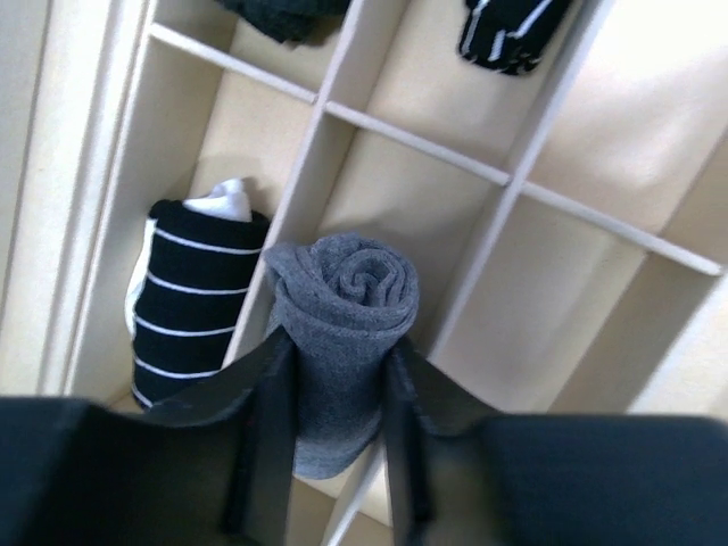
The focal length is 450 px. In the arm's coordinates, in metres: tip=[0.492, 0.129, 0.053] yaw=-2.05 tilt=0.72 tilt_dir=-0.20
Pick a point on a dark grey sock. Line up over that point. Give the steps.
Dark grey sock: pixel (347, 290)
Spot straight below the gripper: (344, 328)
Error right in the picture ≈ 0.006 m
Error up in the picture ≈ 0.018 m
Picture right, in the arm's axes = (cos(yaw), sin(yaw)) = (cos(-2.05), sin(-2.05)) = (-0.461, -0.887)
Picture up, in the arm's axes = (-sin(yaw), cos(yaw)) = (0.887, -0.461)
Move = error right × picture right + error up × picture up = 0.006 × (-0.461, -0.887) + 0.018 × (0.887, -0.461) = (0.013, -0.014) m
Target = tip + move = (0.492, 0.129) + (0.013, -0.014) = (0.505, 0.115) m
Length of the move = √(0.013² + (-0.014)²) = 0.019 m
Lined up to begin with (within 0.02 m)? 0.019 < 0.02, so yes
